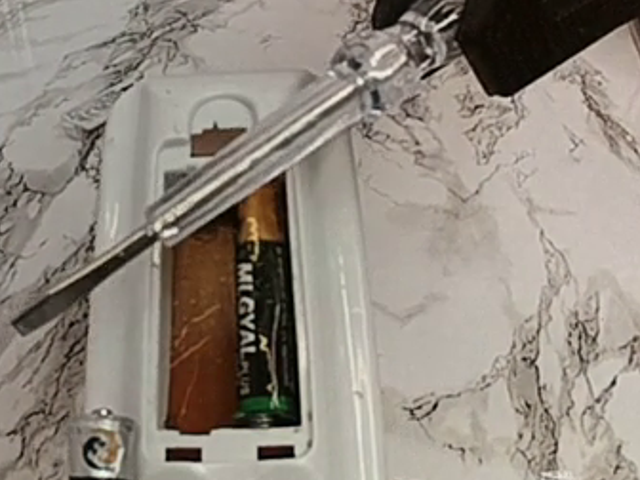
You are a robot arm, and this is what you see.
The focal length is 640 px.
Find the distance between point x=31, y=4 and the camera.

It's roughly 42.6cm from the lens.

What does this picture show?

A clear-handled screwdriver lies across a white device with an open battery compartment holding one battery, on a marble-patterned surface, with part of another battery at the lower left.

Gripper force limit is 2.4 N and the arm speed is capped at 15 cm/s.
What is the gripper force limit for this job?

2.4 N

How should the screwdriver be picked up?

By its clear handle, away from the flat metal tip.

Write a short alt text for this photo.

A screwdriver resting over an open battery compartment on a marbled surface.

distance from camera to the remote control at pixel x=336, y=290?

That's 10.6cm.

